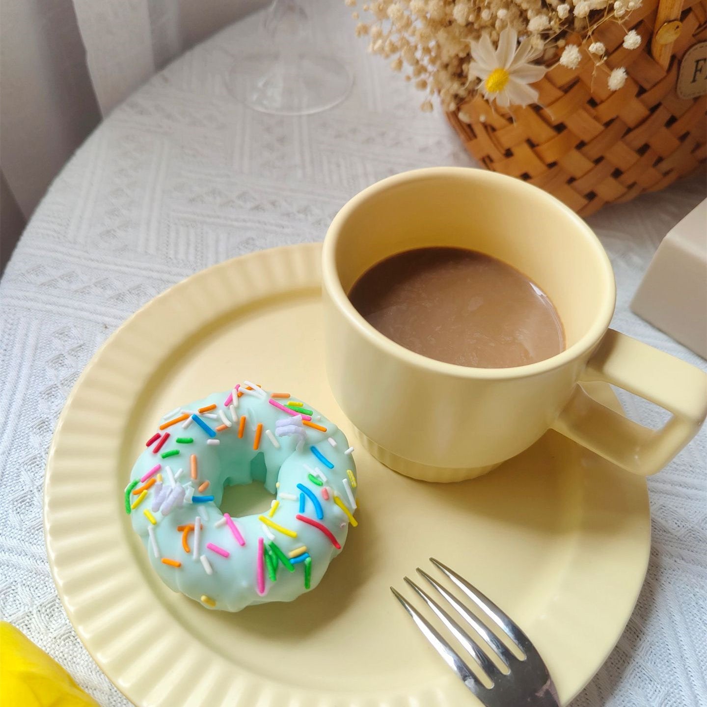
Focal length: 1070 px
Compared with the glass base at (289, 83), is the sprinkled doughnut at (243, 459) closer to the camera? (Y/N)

Y.

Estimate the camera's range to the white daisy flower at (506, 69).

42 cm.

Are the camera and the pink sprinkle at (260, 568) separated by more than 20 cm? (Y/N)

Y.

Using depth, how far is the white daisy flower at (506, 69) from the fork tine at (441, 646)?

22 cm.

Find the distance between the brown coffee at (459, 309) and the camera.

39 cm.

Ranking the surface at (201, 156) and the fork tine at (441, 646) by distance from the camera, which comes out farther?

The surface at (201, 156).

